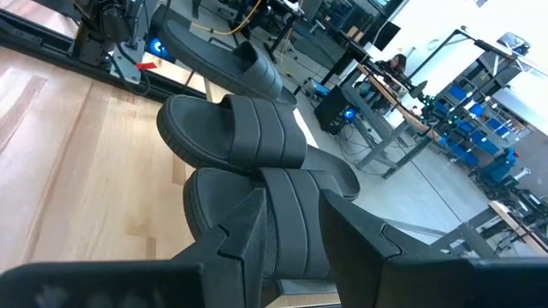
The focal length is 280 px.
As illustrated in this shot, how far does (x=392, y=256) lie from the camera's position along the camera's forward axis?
0.198ft

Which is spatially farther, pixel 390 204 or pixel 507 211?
pixel 390 204

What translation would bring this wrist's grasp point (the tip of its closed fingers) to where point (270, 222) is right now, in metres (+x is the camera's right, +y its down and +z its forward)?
(-0.013, 0.035, 0.099)

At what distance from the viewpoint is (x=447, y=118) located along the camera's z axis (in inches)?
129.62

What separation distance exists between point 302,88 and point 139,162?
3.80m

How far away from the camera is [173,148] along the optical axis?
237mm

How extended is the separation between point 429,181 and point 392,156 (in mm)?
1259

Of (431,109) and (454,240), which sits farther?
(431,109)

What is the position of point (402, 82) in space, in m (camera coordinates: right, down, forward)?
(1.600, -0.854, 3.452)

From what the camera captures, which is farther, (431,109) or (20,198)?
(431,109)

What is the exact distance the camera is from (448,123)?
328.2 cm

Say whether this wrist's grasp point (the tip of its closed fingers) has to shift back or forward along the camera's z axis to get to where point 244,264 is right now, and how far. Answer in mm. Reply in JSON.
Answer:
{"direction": "back", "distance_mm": 52}

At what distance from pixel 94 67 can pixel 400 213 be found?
3.20 meters

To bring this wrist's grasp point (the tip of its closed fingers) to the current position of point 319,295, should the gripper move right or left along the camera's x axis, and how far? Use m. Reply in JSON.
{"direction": "right", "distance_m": 0.025}

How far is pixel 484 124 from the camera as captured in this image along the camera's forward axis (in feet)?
15.73

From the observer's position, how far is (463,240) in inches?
97.36

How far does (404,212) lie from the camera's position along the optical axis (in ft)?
10.28

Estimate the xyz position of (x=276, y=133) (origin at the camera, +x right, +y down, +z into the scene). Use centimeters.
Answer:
(0.3, -1.7, 26.5)

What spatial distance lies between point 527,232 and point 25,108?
2936 mm

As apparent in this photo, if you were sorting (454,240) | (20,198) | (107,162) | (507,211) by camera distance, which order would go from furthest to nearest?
(454,240)
(507,211)
(107,162)
(20,198)

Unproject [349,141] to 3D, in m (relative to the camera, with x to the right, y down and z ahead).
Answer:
(1.007, -0.129, 3.674)

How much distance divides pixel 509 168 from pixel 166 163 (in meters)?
5.87

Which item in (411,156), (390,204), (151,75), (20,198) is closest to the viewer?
(20,198)

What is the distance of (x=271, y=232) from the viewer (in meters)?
0.20

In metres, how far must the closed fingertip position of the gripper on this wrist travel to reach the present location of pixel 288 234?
0.10

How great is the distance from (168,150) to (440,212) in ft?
13.84

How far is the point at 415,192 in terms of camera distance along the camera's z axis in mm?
3825
